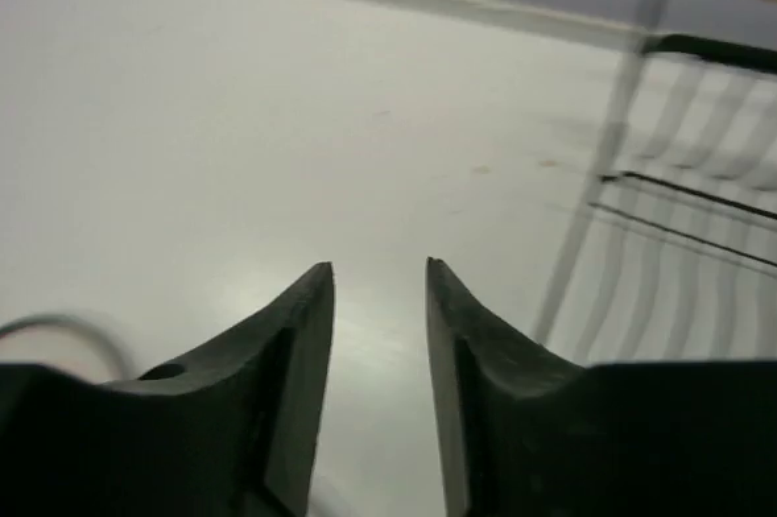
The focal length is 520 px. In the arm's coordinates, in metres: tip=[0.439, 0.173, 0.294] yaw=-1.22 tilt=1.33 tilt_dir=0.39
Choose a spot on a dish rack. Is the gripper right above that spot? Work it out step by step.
Dish rack: pixel (687, 260)
Going straight down, the gripper lands at: (447, 383)
Gap right in the image ~ 0.186 m
Gap up in the image ~ 0.083 m
Image right, in the arm's axes = (cos(yaw), sin(yaw)) = (cos(-1.22), sin(-1.22)) = (0.344, -0.939)
Image up, in the arm's axes = (-sin(yaw), cos(yaw)) = (0.939, 0.344)
Move = gap right * image right + gap up * image up = 0.186 * (0.344, -0.939) + 0.083 * (0.939, 0.344) = (0.142, -0.146) m
Goal = tip + move = (0.439, 0.173) + (0.142, -0.146) = (0.581, 0.027) m
Length of the move = sqrt(0.142**2 + (-0.146)**2) = 0.204 m
Lined up (within 0.02 m)? 0.204 >= 0.02, so no
